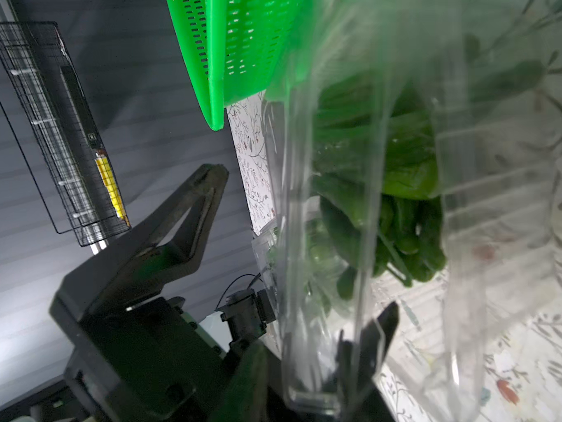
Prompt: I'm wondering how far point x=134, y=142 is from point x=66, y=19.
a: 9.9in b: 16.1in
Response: a

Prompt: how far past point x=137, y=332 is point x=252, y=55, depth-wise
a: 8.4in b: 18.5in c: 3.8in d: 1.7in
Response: c

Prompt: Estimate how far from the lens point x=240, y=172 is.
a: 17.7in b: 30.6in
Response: b

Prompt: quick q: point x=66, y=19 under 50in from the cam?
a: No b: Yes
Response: b

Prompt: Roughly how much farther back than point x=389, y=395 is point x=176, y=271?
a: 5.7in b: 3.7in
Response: b

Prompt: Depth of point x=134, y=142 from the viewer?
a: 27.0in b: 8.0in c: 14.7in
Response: a

